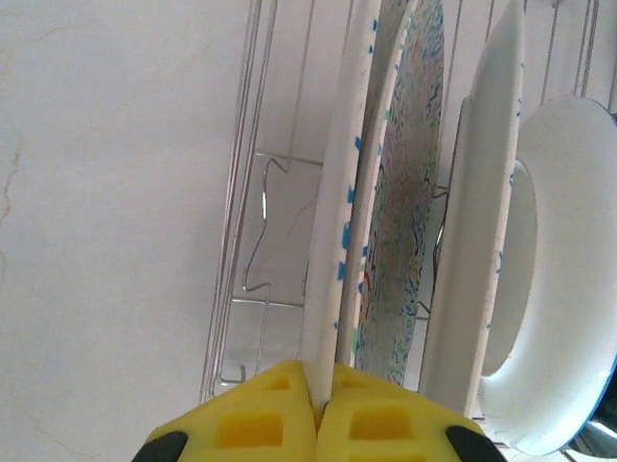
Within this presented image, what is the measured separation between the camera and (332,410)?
0.069m

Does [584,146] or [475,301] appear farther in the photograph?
[584,146]

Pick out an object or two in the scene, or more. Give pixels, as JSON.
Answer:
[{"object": "outermost plate", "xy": [336, 223]}]

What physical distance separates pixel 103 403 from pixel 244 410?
0.291 metres

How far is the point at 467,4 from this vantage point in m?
0.338

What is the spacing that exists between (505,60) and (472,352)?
8.9 cm

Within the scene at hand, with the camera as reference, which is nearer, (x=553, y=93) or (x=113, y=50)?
(x=113, y=50)

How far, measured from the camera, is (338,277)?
76mm

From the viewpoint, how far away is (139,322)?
0.309m

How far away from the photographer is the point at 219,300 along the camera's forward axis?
1.046 ft

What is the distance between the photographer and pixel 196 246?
31.4 cm

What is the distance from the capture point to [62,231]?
0.967 feet

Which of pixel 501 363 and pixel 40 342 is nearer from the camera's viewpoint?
pixel 501 363

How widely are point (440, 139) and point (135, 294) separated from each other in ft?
0.886

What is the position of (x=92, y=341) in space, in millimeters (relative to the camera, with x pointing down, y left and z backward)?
(82, 160, -302)

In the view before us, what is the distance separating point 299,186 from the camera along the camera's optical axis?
0.324m

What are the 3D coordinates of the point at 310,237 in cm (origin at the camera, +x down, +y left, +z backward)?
(0.5, -0.1, -32.7)

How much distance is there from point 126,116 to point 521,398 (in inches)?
12.03
